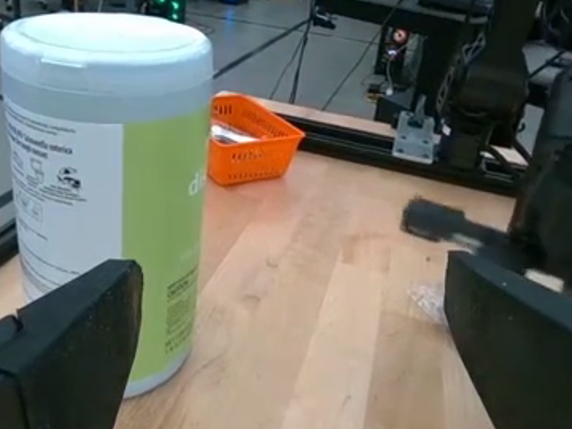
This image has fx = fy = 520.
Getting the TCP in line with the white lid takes 8.0 cm left and 3.0 cm up.
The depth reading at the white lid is 22.7 cm.
